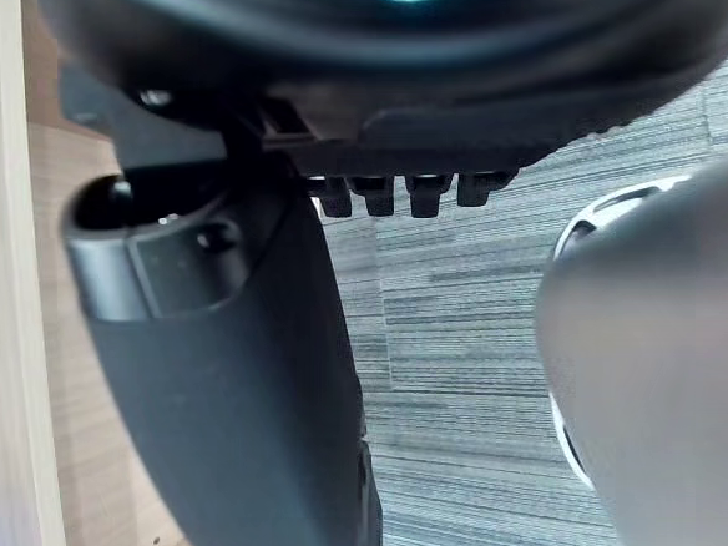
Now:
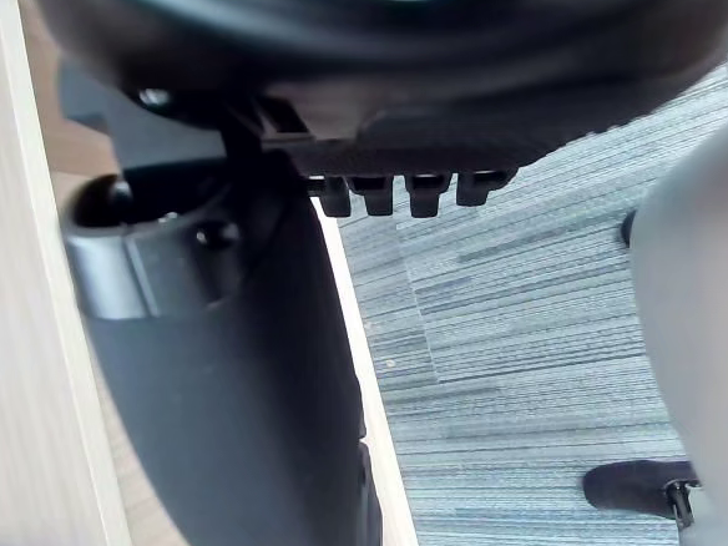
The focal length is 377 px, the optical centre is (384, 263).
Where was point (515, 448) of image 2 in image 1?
[452, 464]
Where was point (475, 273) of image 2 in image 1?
[442, 294]
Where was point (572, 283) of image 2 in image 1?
[529, 320]
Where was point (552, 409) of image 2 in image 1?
[493, 434]
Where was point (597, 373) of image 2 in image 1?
[538, 408]
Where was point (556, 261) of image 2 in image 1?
[518, 296]
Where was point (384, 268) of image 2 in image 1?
[357, 273]
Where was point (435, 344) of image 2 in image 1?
[395, 354]
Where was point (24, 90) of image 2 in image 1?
[15, 66]
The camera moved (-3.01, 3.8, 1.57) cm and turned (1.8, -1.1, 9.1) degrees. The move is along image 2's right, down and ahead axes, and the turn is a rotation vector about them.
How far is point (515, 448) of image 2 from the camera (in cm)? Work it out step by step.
In image 1: (452, 464)
Lens distortion: small
Corrected for the turn = (452, 464) rotated by (-1.8, 1.1, -9.1) degrees = (493, 466)
Shift in x = 493 − 515 = -22 px
Pixels from centre = 493 − 384 = 109 px
Depth = (focal length × move right − pixels from centre × move ahead) / shift = (377 × (-3.01) − 109 × 1.57) / (-22) = (-1134.77 − 171.13) / (-22) = -1305.9 / (-22) = 59.4 cm
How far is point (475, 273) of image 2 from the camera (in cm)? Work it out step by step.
In image 1: (442, 294)
Lens distortion: small
Corrected for the turn = (442, 294) rotated by (-1.8, 1.1, -9.1) degrees = (455, 296)
Shift in y = 296 − 273 = 23 px
Pixels from centre = 296 − 263 = 33 px
Depth = (focal length × move down − pixels from centre × move ahead) / shift = (377 × 3.8 − 33 × 1.57) / 23 = (1432.6 − 51.81) / 23 = 1380.79 / 23 = 60.0 cm
